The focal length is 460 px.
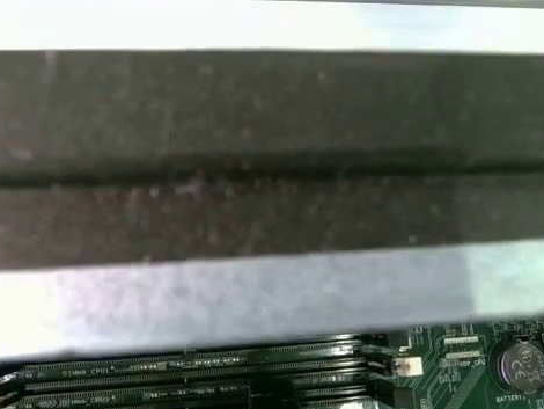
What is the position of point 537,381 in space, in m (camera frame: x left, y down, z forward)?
(-0.105, 0.070, 0.185)

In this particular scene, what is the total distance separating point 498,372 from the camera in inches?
7.30

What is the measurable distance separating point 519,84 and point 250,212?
2.0 centimetres

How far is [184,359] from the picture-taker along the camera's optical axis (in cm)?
16.4

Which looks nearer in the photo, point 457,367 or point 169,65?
point 169,65

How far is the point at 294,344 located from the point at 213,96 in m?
0.158

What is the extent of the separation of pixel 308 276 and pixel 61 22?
198 mm

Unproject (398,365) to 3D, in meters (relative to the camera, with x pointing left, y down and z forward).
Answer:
(-0.046, 0.058, 0.167)

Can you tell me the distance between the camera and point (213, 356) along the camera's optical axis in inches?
6.56

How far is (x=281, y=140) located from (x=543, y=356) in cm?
20.4

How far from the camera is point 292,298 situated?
0.028 metres

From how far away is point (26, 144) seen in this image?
0.085ft

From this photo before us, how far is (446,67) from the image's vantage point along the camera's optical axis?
3.1 centimetres

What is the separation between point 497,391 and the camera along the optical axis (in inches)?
7.36

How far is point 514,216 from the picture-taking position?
31 mm

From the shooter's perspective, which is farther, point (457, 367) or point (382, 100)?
point (457, 367)

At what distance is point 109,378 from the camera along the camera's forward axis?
0.519 feet

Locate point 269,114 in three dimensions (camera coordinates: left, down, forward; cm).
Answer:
(0.0, -0.6, 2.8)

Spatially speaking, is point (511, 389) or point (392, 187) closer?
point (392, 187)
